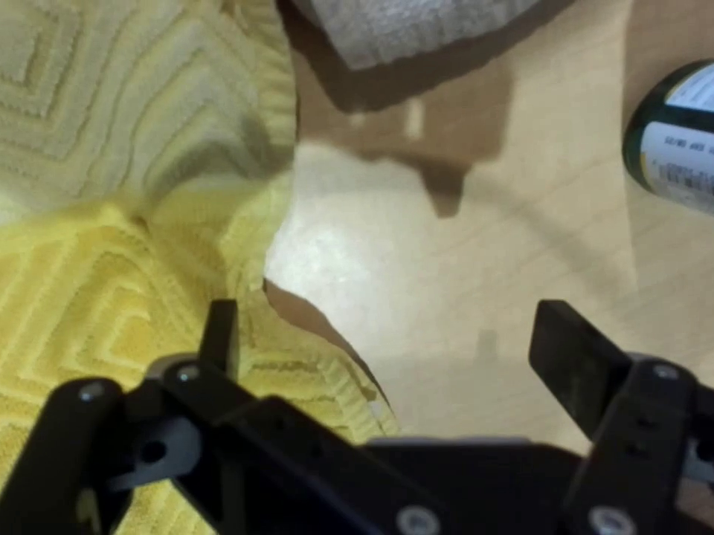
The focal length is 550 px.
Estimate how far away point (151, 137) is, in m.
0.168
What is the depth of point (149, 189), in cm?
17.5
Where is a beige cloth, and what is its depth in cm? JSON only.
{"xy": [413, 22], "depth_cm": 15.0}
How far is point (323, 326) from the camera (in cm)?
21.7
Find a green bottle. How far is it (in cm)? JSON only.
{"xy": [707, 145], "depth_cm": 16.6}
